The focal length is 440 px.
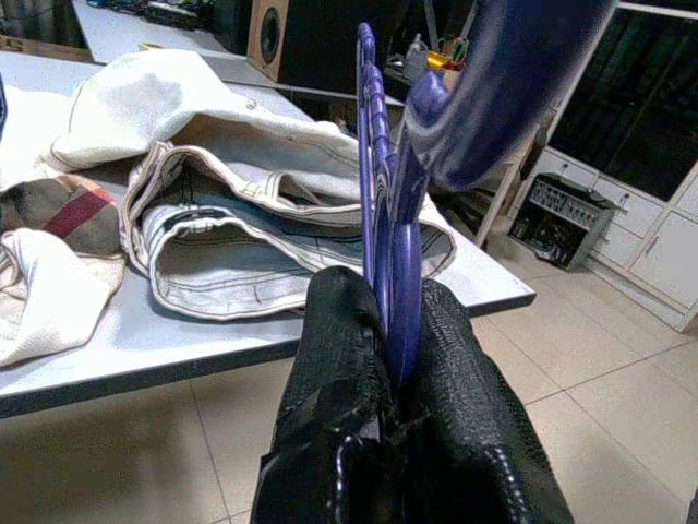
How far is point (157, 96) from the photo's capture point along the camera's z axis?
0.395m

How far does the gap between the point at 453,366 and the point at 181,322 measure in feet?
0.827

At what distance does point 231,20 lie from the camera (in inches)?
44.22

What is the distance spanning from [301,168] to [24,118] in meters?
0.289

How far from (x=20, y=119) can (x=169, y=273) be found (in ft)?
0.927

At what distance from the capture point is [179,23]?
127.6 centimetres

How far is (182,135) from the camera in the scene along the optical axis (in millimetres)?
367

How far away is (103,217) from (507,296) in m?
0.348

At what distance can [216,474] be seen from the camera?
0.912 metres

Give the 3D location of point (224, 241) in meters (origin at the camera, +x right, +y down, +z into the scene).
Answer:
(-0.092, -0.012, 0.334)

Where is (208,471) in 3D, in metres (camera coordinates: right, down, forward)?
(-0.283, 0.441, 0.915)

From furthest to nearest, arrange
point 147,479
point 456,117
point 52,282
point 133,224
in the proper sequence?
1. point 147,479
2. point 133,224
3. point 52,282
4. point 456,117

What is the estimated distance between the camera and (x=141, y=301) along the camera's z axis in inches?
11.49

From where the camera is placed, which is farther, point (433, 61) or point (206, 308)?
point (433, 61)

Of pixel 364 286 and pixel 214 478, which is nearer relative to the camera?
pixel 364 286

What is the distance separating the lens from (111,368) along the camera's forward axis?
0.243 metres

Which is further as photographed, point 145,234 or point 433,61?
point 433,61

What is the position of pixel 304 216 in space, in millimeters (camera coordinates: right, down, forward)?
(-29, -29, 313)

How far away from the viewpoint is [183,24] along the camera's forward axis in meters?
1.281

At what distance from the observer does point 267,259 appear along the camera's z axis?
1.064 ft

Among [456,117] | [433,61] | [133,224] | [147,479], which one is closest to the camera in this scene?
[456,117]

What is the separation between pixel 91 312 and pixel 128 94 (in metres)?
0.258

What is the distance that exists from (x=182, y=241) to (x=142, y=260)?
0.032 m
